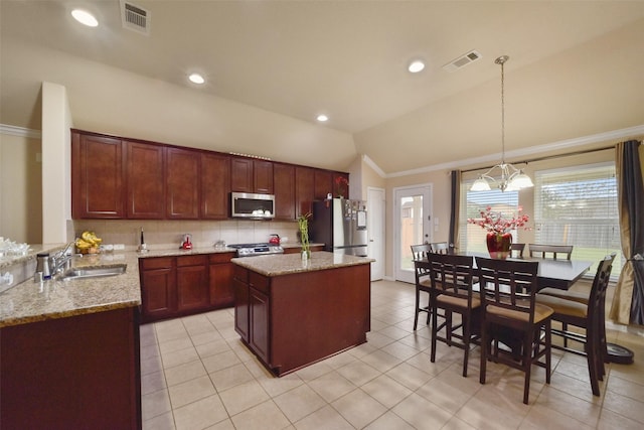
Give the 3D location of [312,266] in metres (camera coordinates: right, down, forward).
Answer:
(-0.08, 0.46, 2.32)

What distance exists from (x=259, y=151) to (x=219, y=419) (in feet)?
12.2

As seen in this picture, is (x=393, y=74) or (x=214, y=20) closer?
(x=214, y=20)

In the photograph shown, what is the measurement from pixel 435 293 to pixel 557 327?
200 centimetres

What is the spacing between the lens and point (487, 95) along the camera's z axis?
323 cm

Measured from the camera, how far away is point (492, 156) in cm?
416

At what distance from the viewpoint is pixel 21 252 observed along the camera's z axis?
1732 mm

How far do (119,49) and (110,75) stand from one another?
0.51m

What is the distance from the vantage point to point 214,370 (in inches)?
90.5

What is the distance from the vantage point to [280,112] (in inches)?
151

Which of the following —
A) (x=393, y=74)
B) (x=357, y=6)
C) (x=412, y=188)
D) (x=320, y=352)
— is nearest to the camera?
(x=357, y=6)

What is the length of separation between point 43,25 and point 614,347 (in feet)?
19.3

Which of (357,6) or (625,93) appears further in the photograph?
(625,93)

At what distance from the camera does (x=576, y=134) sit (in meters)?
3.36

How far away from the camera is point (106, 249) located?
3430 millimetres

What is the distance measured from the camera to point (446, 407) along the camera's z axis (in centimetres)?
183

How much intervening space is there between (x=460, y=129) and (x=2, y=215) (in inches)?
238

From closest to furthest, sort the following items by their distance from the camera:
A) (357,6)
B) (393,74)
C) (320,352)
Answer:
(357,6), (320,352), (393,74)

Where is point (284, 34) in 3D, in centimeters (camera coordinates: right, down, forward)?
(-33, -158, 230)

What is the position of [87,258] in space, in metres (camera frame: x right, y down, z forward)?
(-2.56, 0.47, 2.84)

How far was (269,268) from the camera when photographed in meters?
2.19

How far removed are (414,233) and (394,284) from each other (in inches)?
43.5
